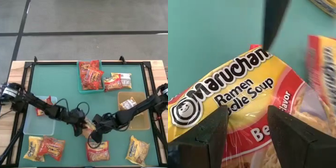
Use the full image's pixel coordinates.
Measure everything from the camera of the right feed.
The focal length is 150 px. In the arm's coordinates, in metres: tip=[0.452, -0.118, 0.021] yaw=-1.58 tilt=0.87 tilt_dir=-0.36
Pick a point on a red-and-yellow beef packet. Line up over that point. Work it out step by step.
Red-and-yellow beef packet: pixel (232, 105)
Going straight down, the gripper lands at: (247, 112)
Gap right in the picture ≈ -0.012 m
Gap up in the picture ≈ 0.004 m
Picture right, in the arm's axes = (cos(yaw), sin(yaw)) = (cos(-1.58), sin(-1.58)) = (-0.009, -1.000)
Picture up, in the arm's axes = (-sin(yaw), cos(yaw)) = (1.000, -0.009)
Move = gap right · picture right + gap up · picture up = -0.012 · (-0.009, -1.000) + 0.004 · (1.000, -0.009) = (0.004, 0.012) m
Goal = tip + move = (0.452, -0.118) + (0.004, 0.012) = (0.456, -0.106) m
Length of the move = √(0.004² + 0.012²) = 0.013 m
Lined up before the move (within 0.02 m)? 0.013 < 0.02, so yes
